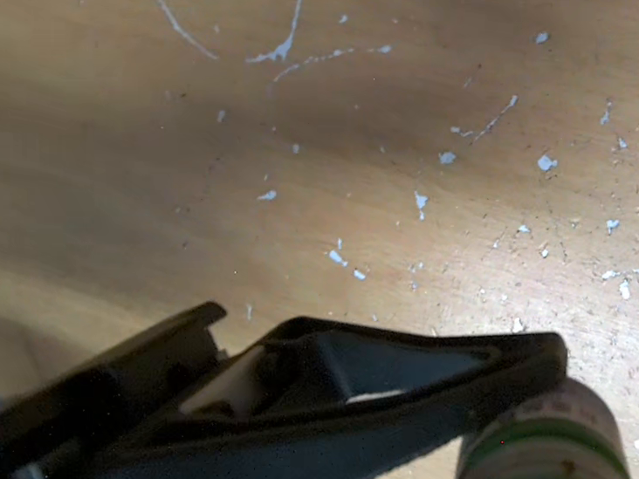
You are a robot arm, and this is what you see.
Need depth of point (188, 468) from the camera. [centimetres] 11.7 cm
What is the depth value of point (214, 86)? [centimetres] 34.6 cm
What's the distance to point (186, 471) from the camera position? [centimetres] 11.7 cm
